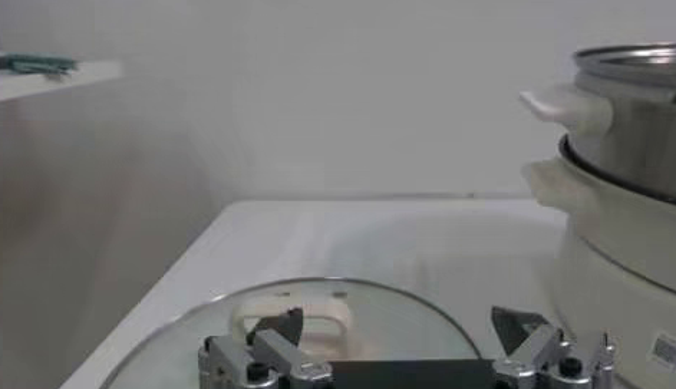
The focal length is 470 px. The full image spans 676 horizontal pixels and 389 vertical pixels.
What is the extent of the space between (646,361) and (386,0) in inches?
19.44

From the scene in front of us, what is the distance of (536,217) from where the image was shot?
596mm

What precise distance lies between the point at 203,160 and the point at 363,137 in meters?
0.241

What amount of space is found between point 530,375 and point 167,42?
2.114 feet

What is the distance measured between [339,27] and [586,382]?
0.557m

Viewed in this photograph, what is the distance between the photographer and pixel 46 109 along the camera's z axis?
71.7 cm

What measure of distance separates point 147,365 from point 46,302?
587 mm

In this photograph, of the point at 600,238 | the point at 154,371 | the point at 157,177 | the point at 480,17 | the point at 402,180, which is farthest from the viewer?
the point at 157,177

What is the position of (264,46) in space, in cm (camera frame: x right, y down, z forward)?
(-9.7, -19.7, 64.4)

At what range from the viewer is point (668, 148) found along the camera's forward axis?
9.83 inches

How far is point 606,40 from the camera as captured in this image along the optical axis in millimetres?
580

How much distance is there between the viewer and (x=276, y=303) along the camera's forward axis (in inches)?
13.02

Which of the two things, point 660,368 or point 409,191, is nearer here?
point 660,368

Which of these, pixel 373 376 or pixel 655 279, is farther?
pixel 655 279

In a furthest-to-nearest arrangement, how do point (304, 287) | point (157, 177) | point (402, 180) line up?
point (157, 177), point (402, 180), point (304, 287)

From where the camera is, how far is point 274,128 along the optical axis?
0.682 metres

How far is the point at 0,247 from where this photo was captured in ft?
2.671

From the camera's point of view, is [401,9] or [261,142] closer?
[401,9]

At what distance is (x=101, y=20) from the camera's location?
0.662 metres

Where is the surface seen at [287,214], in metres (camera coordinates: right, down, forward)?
(-0.067, 0.028, 0.653)

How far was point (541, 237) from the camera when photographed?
54.3 cm

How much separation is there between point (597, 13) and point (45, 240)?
88.7 cm

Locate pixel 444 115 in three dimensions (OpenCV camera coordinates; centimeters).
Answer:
(14.7, -10.9, 64.3)
